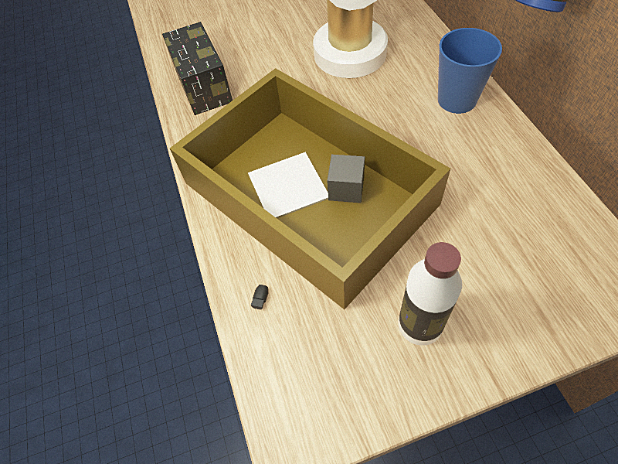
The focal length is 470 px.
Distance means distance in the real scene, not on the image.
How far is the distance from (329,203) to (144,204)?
1264mm

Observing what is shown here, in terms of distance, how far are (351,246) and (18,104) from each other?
6.805ft

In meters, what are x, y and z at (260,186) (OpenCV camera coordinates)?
(-0.068, -0.063, 0.667)

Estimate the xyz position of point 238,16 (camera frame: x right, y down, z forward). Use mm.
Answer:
(-133, -406, 897)

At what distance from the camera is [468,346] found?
53.3cm

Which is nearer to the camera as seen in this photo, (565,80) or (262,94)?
(262,94)

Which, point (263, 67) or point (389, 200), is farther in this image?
point (263, 67)

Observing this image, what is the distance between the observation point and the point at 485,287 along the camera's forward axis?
22.43 inches

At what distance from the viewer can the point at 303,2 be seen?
0.91 meters

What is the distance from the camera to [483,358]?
525mm

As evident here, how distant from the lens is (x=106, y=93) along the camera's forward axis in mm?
2085

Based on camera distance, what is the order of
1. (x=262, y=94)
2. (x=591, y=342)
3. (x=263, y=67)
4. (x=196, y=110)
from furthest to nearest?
1. (x=263, y=67)
2. (x=196, y=110)
3. (x=262, y=94)
4. (x=591, y=342)

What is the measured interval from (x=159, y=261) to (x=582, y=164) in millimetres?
1265

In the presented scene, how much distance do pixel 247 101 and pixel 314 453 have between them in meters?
0.46

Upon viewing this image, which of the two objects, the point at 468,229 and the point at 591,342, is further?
the point at 468,229

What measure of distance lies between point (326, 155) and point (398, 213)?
191 mm

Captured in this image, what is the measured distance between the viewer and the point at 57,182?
6.001 feet

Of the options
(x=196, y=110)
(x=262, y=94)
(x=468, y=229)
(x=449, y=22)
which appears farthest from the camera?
(x=449, y=22)

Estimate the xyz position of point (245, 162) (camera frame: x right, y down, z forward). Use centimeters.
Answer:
(-9.4, -10.3, 69.9)

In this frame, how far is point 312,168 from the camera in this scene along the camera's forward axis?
26.67 inches

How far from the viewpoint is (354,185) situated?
60.8 cm

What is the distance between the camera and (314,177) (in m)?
0.67

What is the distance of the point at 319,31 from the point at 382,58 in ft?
0.39
